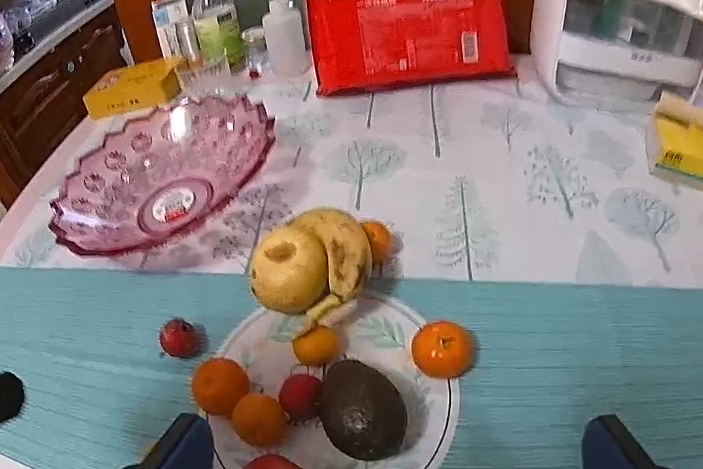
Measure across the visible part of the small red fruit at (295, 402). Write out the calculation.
Real size ≈ 3.7 cm
Edge pixels: (290, 420), (306, 372)
Apparent size = sqrt((306 - 290)^2 + (420 - 372)^2) = 51 px
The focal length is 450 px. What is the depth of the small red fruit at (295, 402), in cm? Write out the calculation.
Depth = focal length * real size / apparent size = 450 * 3.7 / 51 = 32.6 cm
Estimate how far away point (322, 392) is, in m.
0.306
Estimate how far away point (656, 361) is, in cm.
34.3
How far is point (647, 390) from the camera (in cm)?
32.8
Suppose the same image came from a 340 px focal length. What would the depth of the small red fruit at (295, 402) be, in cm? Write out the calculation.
Depth = focal length * real size / apparent size = 340 * 3.7 / 51 = 24.7 cm
